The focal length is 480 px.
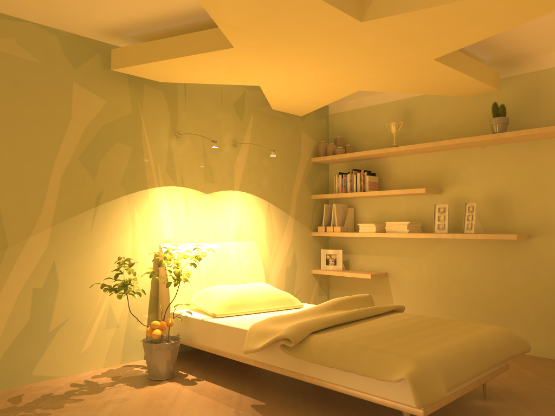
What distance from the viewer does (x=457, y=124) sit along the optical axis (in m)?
4.36

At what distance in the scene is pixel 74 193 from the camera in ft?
11.1

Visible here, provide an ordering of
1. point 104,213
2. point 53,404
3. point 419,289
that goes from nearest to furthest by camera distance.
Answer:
point 53,404 < point 104,213 < point 419,289

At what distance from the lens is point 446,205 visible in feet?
14.0

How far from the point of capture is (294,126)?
5.02 meters

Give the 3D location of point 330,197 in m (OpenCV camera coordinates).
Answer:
(0.55, -0.10, 5.02)

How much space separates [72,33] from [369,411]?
3165mm

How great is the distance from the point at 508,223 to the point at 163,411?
3069 millimetres

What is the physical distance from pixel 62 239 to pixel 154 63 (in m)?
1.37

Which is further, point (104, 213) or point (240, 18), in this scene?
point (104, 213)

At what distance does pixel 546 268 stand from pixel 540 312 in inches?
13.8

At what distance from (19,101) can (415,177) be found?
3396 millimetres

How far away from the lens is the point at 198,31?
123 inches

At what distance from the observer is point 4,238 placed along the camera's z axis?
3.06 meters

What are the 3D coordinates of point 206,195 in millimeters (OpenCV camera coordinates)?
(-617, -106, 4195)

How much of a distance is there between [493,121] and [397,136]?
1.06 m

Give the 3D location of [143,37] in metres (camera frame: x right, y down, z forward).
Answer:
(-0.97, -1.24, 3.47)

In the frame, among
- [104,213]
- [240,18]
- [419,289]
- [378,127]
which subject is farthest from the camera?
[378,127]

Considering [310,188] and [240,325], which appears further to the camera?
[310,188]

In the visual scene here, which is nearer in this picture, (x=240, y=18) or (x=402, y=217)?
(x=240, y=18)

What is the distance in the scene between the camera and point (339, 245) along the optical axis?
5.27 metres

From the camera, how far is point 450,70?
136 inches

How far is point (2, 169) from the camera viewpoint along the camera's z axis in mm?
3066
